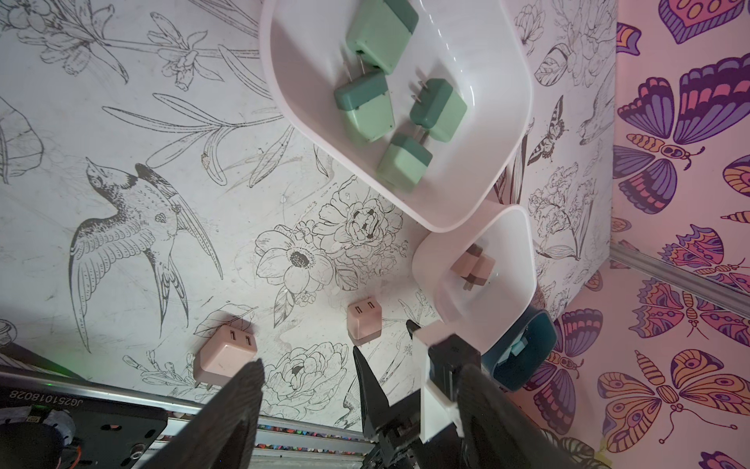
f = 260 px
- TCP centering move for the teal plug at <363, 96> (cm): 0 to the right and 8 up
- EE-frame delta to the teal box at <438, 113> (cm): 7 to the right, 7 up and 21 forward
